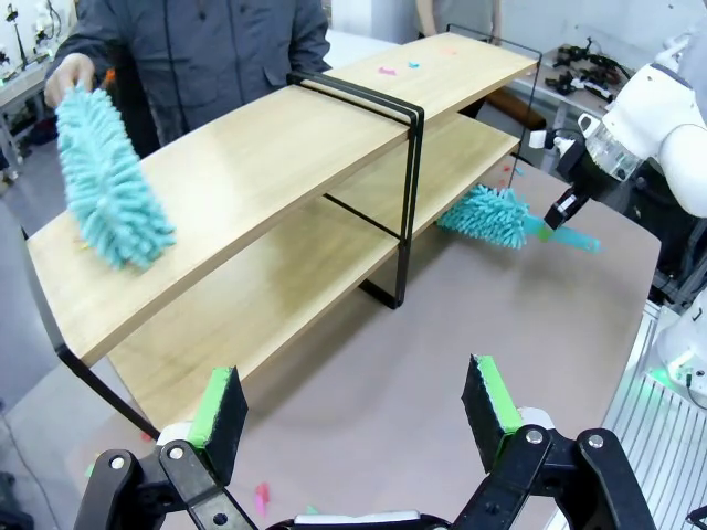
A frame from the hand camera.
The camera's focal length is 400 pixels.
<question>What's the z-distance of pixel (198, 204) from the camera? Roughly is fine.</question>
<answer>Pixel (198, 204) lies at roughly 340 millimetres from the camera.</answer>
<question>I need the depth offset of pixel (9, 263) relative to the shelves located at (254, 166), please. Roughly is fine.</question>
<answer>Depth-wise, pixel (9, 263) exceeds the shelves located at (254, 166) by 1488 millimetres.</answer>
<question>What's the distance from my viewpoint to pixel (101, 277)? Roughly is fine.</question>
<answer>The estimated depth of pixel (101, 277) from the camera is 283 millimetres.</answer>
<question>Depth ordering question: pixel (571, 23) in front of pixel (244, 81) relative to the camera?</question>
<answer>No.</answer>
